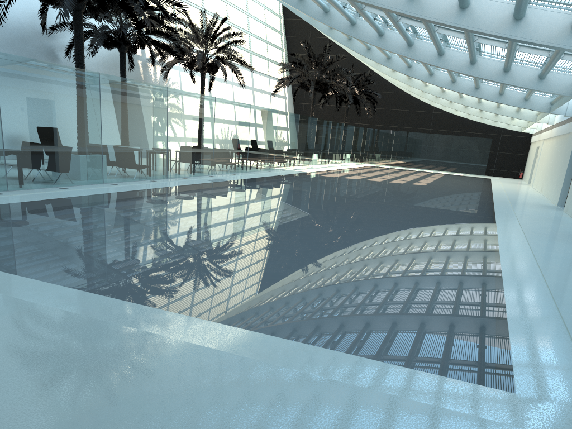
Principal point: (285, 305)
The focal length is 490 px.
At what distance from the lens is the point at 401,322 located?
484cm

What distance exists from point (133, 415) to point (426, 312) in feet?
11.2

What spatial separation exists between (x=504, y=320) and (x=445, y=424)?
2584mm

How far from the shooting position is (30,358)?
132 inches

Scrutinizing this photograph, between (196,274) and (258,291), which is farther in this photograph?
(196,274)

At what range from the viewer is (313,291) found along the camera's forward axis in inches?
218

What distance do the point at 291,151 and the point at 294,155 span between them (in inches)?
22.1

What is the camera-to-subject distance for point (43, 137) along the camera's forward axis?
10.7m

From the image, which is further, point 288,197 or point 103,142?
point 288,197

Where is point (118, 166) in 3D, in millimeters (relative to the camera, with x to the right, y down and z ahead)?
(-4497, -3735, 13090)

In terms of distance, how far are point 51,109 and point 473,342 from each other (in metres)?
10.4

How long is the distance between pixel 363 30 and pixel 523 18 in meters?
7.56

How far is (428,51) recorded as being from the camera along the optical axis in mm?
14441

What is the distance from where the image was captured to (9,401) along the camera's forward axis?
2844 mm

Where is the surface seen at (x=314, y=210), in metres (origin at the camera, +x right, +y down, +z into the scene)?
(0.68, -2.29, 11.76)

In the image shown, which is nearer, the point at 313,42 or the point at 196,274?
the point at 196,274

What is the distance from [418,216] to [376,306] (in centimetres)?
783

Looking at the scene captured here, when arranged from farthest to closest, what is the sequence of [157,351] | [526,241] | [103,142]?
[103,142], [526,241], [157,351]

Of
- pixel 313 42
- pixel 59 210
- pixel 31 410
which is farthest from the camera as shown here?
pixel 313 42

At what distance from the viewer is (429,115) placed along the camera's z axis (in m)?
37.4

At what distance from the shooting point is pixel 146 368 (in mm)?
3375

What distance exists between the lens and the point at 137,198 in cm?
1116

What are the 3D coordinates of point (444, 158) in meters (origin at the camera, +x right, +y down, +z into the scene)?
(11.92, -11.01, 36.66)
